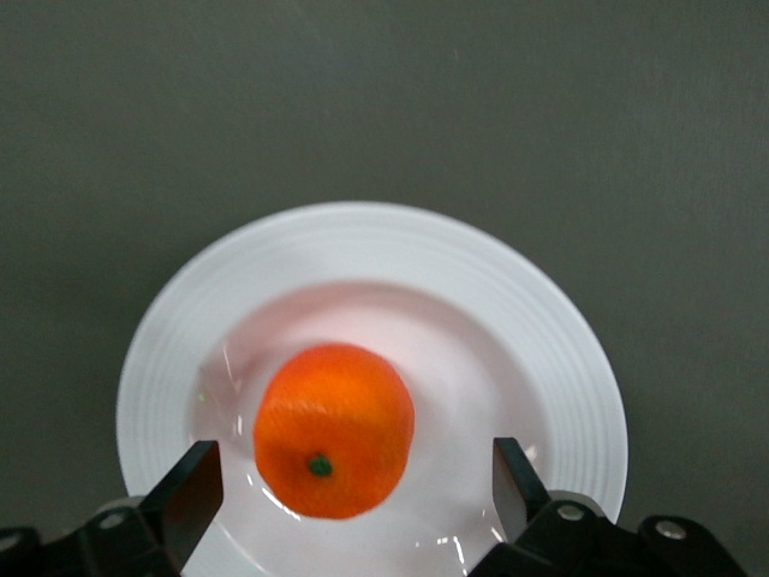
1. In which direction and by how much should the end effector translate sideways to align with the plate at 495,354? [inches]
Something like 2.2 in right.
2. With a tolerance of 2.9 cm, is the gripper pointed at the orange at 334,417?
yes
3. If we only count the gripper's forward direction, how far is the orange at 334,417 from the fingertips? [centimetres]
Around 0.7 cm forward.
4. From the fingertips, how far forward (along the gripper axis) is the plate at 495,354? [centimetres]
3.6 cm from the fingertips.
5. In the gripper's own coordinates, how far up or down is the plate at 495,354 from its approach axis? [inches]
You'd move 1.3 in up.
